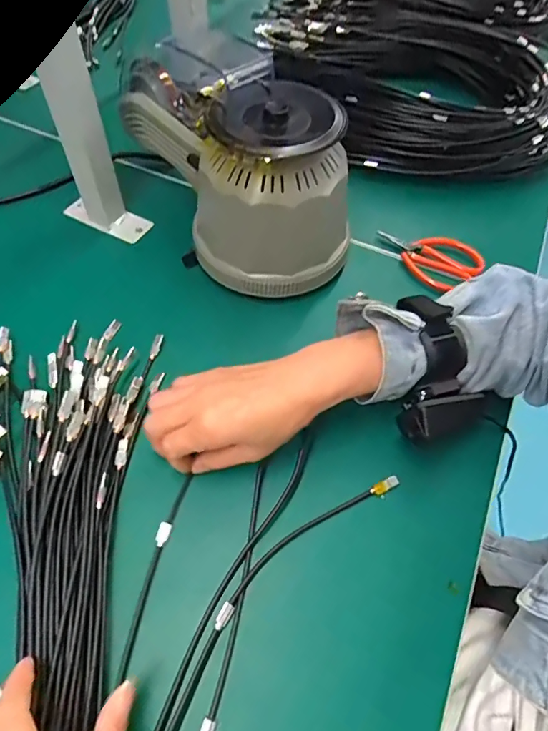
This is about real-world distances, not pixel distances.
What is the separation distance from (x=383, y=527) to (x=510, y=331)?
0.175 m

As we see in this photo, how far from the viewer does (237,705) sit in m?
0.298

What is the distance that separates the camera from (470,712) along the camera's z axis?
0.318m

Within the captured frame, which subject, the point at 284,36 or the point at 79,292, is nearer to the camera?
the point at 79,292

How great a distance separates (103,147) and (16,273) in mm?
160

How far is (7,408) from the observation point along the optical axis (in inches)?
14.96

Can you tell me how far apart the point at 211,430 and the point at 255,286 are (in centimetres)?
18.4

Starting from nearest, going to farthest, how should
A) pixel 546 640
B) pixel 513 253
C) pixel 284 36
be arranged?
1. pixel 546 640
2. pixel 284 36
3. pixel 513 253

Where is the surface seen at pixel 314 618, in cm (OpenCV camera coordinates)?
(2.9, 18.3, 32.8)

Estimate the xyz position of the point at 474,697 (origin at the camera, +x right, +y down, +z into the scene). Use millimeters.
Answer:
(142, 235, 321)

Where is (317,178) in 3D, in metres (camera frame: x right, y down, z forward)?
(0.036, -0.157, 0.380)

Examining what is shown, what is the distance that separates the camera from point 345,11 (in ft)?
2.768

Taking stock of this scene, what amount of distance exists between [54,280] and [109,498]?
263 millimetres

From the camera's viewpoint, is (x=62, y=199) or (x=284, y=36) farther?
(x=284, y=36)

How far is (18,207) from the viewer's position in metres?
0.515

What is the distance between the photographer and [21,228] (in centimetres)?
50.5

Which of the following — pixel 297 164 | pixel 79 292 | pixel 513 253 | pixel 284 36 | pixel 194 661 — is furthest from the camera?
pixel 513 253

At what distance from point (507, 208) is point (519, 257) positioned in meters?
0.157

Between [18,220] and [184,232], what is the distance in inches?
7.54

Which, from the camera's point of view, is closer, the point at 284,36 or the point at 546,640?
the point at 546,640

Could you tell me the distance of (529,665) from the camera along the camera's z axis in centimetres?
25.5

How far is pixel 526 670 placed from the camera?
0.837 feet

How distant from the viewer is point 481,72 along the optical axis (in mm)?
677
